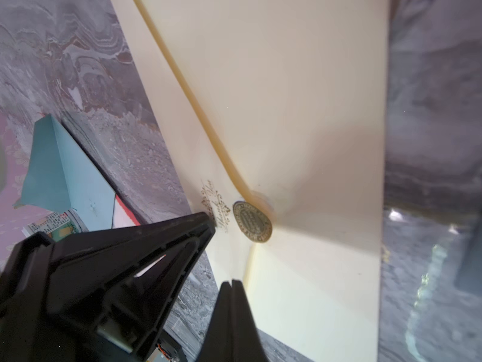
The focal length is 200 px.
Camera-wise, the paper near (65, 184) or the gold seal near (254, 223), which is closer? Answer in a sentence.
Of the paper near (65, 184) and the gold seal near (254, 223), the one in front from the camera's view is the gold seal.
